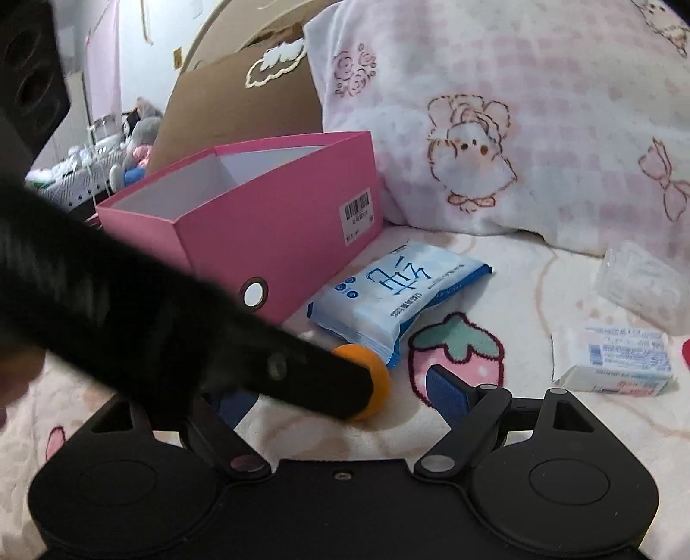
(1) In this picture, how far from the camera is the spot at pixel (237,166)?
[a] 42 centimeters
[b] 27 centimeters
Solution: [a] 42 centimeters
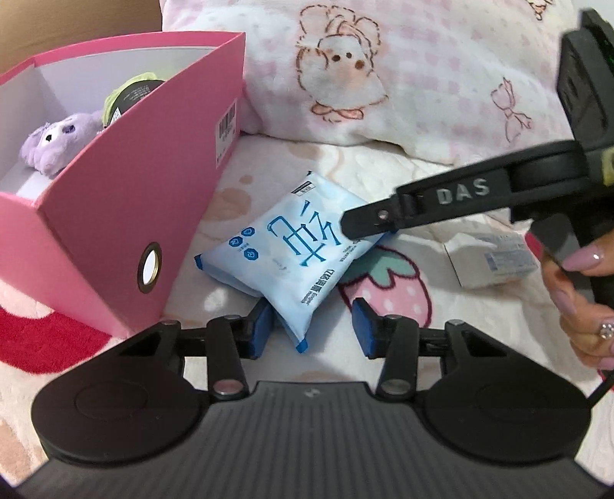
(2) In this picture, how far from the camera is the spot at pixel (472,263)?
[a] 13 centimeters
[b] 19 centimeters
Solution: [b] 19 centimeters
